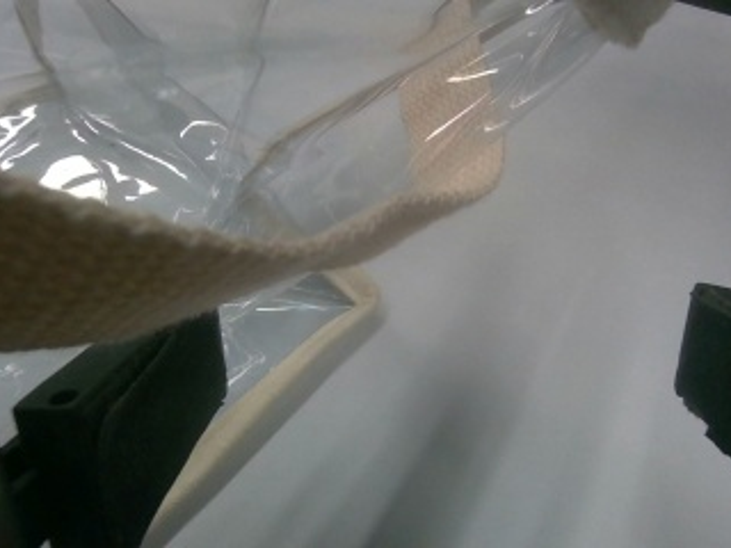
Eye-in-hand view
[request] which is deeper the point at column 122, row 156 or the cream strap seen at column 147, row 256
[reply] the point at column 122, row 156
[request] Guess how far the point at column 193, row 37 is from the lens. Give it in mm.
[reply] 332 millimeters
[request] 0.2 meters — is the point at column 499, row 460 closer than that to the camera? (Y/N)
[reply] Y
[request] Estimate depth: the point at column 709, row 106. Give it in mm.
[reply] 327 millimeters
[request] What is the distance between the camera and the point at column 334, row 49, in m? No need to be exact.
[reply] 0.34 meters
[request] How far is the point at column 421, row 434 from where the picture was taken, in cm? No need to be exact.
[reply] 15 centimeters
